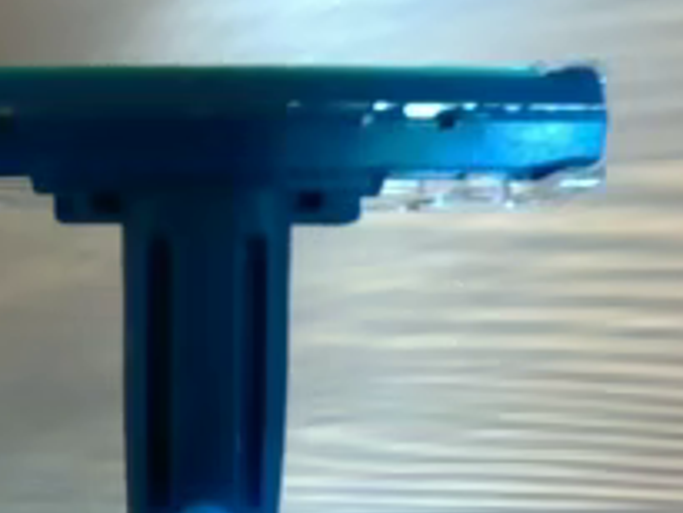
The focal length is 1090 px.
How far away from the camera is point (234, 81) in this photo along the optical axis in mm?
65

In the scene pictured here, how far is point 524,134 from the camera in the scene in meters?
0.07

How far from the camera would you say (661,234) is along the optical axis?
215 millimetres

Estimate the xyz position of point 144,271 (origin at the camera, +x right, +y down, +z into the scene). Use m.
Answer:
(-0.012, 0.001, 0.067)

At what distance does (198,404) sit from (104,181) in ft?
0.05

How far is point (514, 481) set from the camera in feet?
0.73

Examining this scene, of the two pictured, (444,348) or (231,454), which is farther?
(444,348)

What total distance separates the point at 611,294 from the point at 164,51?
9.7 cm

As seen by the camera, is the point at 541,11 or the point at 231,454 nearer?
the point at 231,454

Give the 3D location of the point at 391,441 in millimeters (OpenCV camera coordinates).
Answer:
(9, 37, 216)

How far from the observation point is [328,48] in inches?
7.61

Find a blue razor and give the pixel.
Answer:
[204, 401]

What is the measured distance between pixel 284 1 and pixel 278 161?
0.428 feet

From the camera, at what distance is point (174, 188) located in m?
0.07

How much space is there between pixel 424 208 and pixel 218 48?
4.8 cm

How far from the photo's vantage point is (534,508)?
0.23 metres

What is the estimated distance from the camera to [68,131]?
6.2cm

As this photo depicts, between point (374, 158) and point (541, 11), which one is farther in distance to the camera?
point (541, 11)
